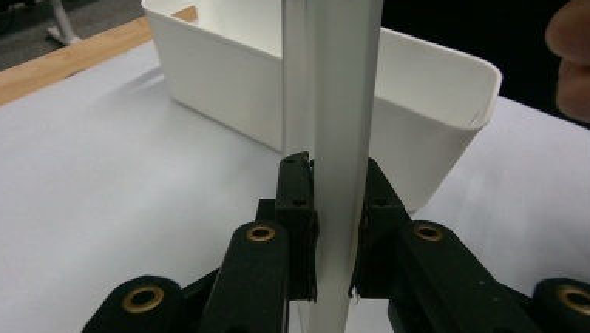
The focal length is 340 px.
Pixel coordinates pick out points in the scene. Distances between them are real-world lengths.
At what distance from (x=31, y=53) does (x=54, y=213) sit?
5.641 feet

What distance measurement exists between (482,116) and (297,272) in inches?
7.16

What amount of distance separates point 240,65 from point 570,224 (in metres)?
0.297

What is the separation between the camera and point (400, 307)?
7.4 cm

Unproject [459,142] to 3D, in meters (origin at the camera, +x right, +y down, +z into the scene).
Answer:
(0.099, -0.014, 0.201)

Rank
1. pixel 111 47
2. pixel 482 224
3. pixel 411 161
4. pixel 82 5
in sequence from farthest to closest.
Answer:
pixel 82 5, pixel 111 47, pixel 482 224, pixel 411 161

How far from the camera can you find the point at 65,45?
1.564 meters

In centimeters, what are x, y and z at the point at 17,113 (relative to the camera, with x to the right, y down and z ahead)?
(-25.7, -4.9, 30.8)

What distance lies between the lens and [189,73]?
0.958ft

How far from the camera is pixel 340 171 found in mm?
71

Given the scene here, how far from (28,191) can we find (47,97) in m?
0.124

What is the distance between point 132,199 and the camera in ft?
0.828

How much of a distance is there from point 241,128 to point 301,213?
0.773 feet

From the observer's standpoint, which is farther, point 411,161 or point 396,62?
point 396,62

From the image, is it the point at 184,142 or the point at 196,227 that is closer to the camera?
the point at 196,227

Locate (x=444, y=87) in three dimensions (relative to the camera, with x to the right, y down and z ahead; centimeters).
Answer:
(12.1, -6.5, 27.3)

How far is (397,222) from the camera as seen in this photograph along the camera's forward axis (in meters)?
0.078

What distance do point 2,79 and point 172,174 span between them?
269 millimetres

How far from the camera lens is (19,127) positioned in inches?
11.64

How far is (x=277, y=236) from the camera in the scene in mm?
72

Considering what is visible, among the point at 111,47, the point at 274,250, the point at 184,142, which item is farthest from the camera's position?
the point at 111,47

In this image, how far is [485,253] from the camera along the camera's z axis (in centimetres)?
24.8
